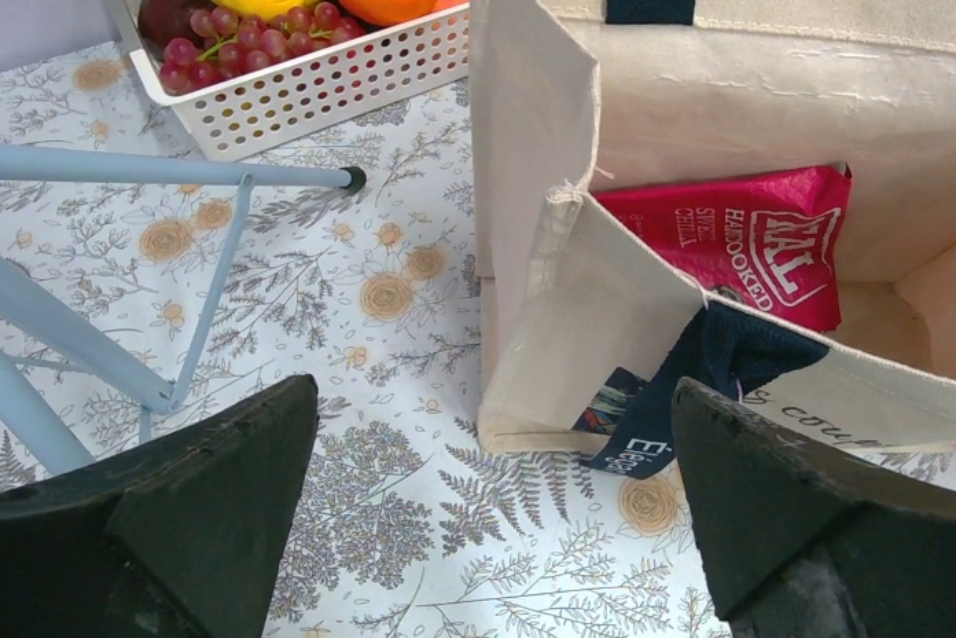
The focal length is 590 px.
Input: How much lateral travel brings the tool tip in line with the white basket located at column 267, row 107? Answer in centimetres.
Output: Just about 18.1 cm left.
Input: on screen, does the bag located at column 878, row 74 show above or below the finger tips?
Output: In the picture, the bag located at column 878, row 74 is above the finger tips.
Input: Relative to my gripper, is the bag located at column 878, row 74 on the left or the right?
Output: From what I can see, right.
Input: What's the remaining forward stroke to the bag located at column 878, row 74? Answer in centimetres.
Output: The bag located at column 878, row 74: 17.5 cm.
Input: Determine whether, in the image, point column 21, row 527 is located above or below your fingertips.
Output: Point column 21, row 527 appears below the fingertips in the image.
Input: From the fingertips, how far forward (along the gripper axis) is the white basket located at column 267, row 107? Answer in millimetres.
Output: About 340 mm, forward only.
